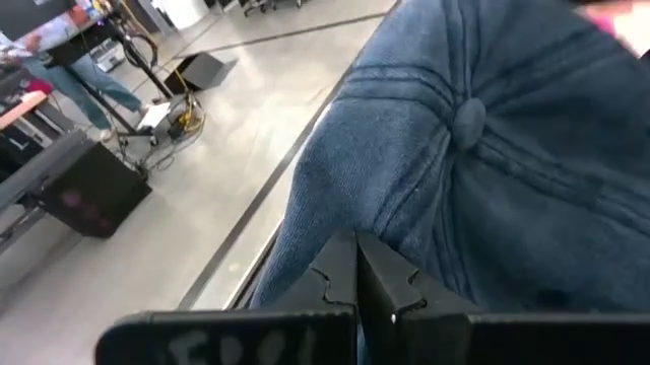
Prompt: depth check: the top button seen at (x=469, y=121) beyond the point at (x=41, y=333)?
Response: No.

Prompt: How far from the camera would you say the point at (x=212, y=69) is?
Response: 3.40 metres.

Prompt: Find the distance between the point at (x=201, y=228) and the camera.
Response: 1.86 metres.

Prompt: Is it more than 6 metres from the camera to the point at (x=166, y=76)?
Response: No.

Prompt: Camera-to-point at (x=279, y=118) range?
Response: 2.37 metres.

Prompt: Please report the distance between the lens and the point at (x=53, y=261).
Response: 2.23 metres.

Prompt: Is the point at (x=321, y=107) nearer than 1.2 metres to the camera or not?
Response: No.

